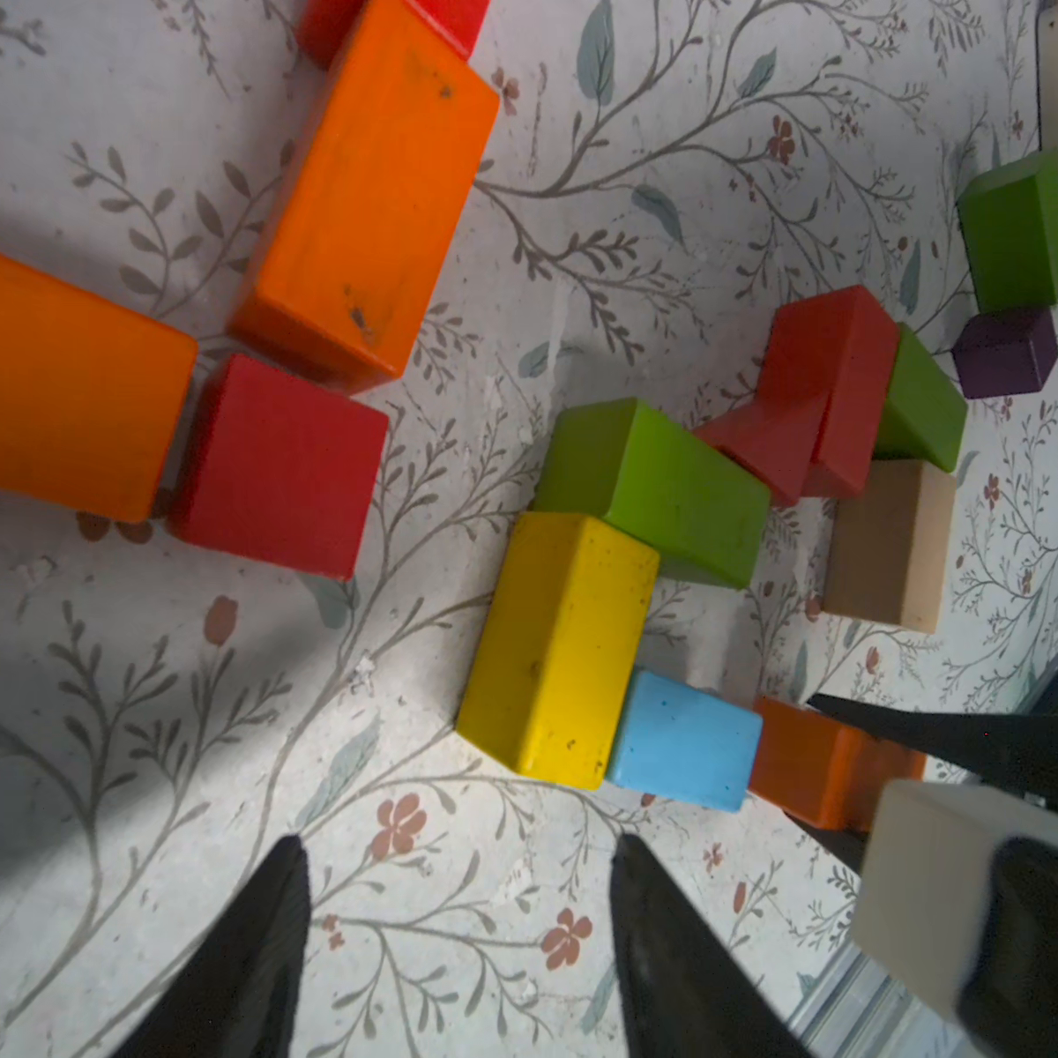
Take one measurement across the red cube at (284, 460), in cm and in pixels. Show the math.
True size: about 3.0 cm
Edges: (247, 558), (314, 385)
Size in pixels = sqrt((314 - 247)^2 + (558 - 385)^2) = 186 px
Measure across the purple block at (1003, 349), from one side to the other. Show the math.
True size: about 3.7 cm
Edges: (998, 313), (1011, 395)
Size in pixels = sqrt((1011 - 998)^2 + (395 - 313)^2) = 83 px
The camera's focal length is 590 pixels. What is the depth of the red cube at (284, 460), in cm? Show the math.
Distance = focal length * true size / size in pixels = 590 * 3.0 / 186 = 9.5 cm
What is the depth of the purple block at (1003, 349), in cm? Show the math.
Distance = focal length * true size / size in pixels = 590 * 3.7 / 83 = 26.3 cm
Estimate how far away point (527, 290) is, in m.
0.161
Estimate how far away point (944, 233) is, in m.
0.284
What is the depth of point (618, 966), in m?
0.090
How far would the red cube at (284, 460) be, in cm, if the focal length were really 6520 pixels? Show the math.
Distance = focal length * true size / size in pixels = 6520 * 3.0 / 186 = 105.2 cm
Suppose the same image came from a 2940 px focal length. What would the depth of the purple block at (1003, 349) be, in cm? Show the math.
Distance = focal length * true size / size in pixels = 2940 * 3.7 / 83 = 131.1 cm
